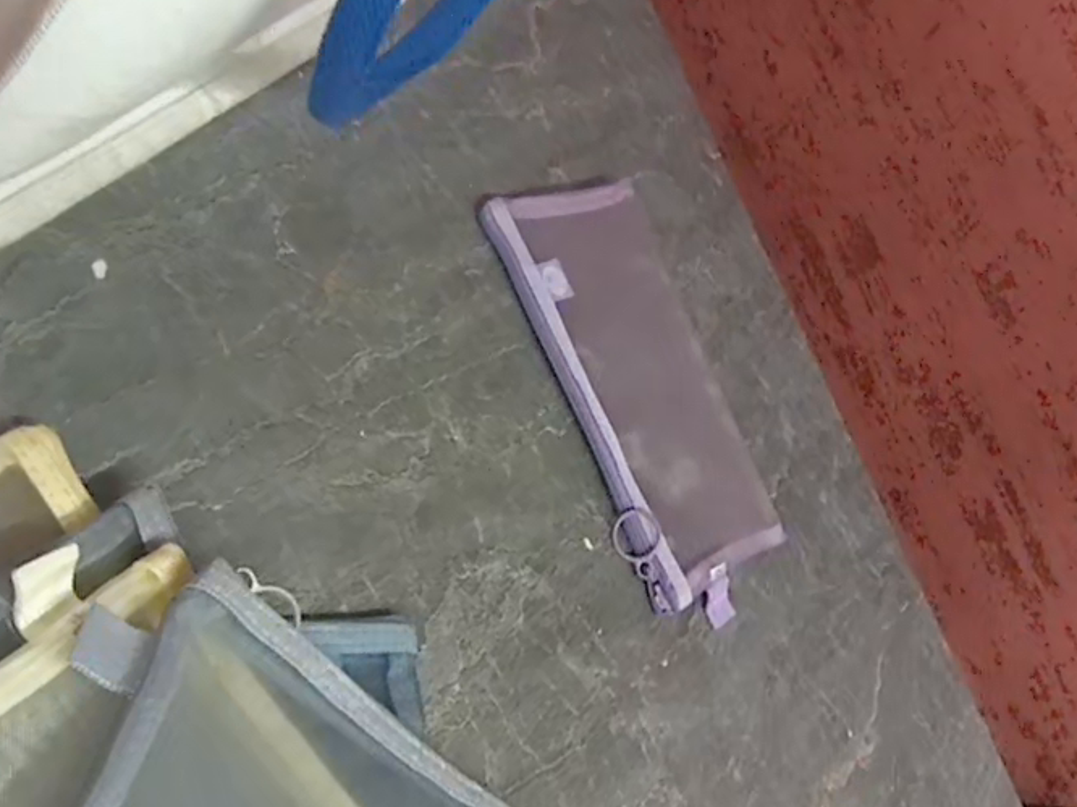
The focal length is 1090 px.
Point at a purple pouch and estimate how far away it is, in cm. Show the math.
Position in the image: (692, 505)
Edges: (554, 191), (730, 614)
Span in the image = sqrt((730 - 554)**2 + (614 - 191)**2) = 458 px
Physical span ~ 23.1 cm
Distance = focal length * physical span / span in the image = 1090 * 23.1 / 458 = 55.0 cm
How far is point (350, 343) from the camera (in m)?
0.461
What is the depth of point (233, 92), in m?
0.462
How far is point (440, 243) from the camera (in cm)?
52.4
